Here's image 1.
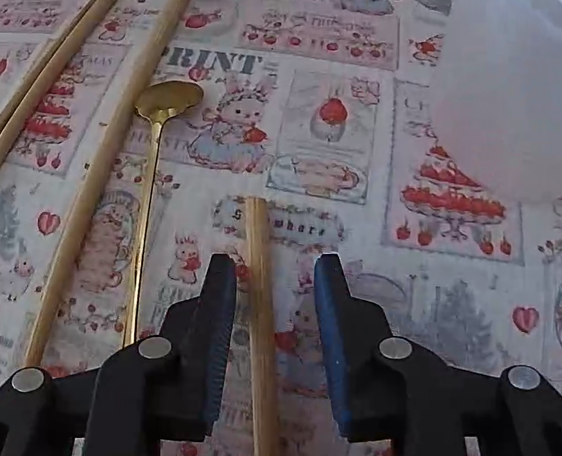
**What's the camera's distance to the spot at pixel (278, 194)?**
14.8cm.

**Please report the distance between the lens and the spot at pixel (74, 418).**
7.0cm.

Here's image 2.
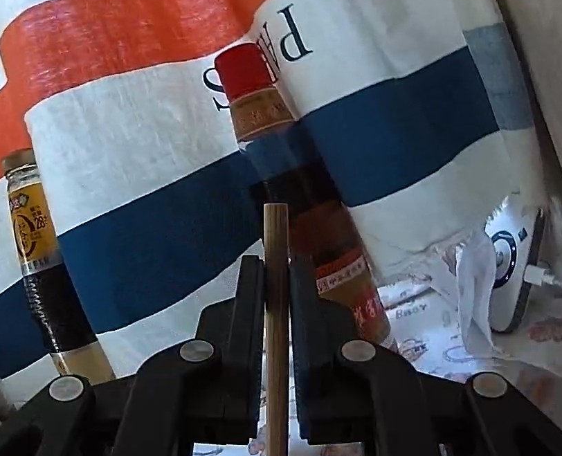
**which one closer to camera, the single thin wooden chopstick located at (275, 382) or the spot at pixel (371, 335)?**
The single thin wooden chopstick located at (275, 382).

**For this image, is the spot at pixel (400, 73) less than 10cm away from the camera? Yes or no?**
No.

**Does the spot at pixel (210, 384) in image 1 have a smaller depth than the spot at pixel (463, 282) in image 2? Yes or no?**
Yes.

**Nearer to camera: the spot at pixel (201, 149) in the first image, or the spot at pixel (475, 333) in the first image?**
The spot at pixel (475, 333) in the first image.

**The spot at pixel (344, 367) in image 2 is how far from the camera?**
8.1cm.

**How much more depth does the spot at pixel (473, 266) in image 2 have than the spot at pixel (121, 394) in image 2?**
19.7cm.

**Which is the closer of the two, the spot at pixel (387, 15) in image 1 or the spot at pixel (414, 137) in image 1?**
The spot at pixel (414, 137) in image 1.

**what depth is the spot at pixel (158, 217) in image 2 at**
24.7cm.

